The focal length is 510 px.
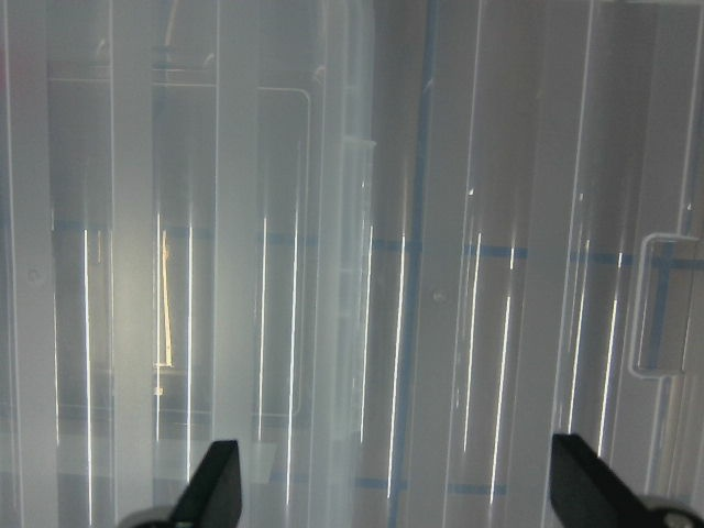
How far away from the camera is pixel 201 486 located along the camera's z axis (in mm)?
120

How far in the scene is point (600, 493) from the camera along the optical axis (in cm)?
11.5

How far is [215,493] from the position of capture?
12.1cm

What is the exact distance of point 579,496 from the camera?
12.7 centimetres

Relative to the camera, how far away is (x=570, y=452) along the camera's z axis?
134mm

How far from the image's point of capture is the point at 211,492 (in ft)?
0.39

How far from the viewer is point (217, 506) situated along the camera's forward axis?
12.3 cm

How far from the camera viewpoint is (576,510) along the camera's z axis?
0.421 ft
